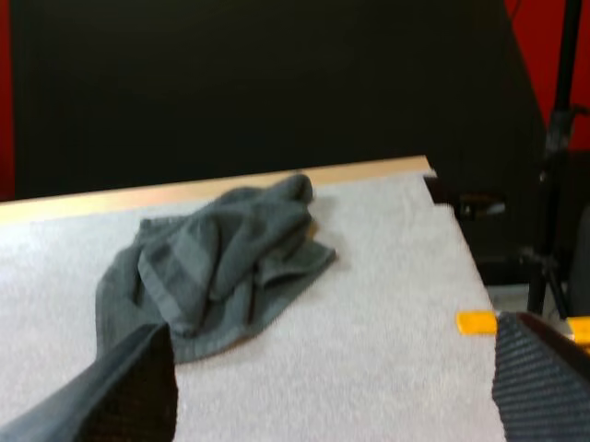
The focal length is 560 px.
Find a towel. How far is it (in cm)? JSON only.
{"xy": [214, 272], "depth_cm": 55.7}
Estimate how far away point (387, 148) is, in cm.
124.5
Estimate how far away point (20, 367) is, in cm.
53.9
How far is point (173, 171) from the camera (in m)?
1.288
